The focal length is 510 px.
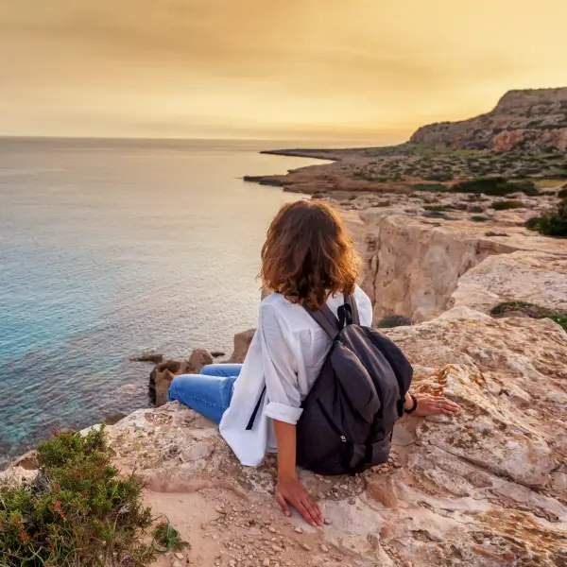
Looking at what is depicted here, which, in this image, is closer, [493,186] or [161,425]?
[161,425]

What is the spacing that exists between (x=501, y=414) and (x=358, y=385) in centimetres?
234

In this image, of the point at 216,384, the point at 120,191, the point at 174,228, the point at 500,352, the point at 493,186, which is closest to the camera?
the point at 216,384

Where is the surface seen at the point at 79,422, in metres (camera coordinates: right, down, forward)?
(-6.24, 4.27, 15.52)

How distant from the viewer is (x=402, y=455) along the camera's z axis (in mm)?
4250

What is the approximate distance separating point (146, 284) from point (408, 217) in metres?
15.2

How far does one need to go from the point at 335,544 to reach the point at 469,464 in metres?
1.50

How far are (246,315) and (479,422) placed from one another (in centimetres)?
2096

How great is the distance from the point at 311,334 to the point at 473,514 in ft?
5.97

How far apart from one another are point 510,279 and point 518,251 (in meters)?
2.64

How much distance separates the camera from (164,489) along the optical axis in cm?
374

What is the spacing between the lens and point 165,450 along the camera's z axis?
13.6 ft

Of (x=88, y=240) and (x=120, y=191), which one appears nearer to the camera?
(x=88, y=240)

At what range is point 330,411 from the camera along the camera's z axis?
3338mm

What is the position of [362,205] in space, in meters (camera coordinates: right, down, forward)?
(5.80, -5.73, 37.22)

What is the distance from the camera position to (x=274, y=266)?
10.8 ft

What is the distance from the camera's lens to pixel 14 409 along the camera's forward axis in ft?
52.4

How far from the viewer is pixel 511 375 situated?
5906 mm

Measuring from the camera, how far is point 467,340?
260 inches

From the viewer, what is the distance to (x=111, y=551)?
2.80 meters

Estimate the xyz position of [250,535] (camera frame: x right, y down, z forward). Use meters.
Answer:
(-0.21, 1.65, 3.31)

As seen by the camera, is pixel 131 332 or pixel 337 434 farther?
pixel 131 332

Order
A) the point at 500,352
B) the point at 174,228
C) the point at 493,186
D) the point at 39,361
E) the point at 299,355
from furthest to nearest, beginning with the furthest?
1. the point at 174,228
2. the point at 493,186
3. the point at 39,361
4. the point at 500,352
5. the point at 299,355
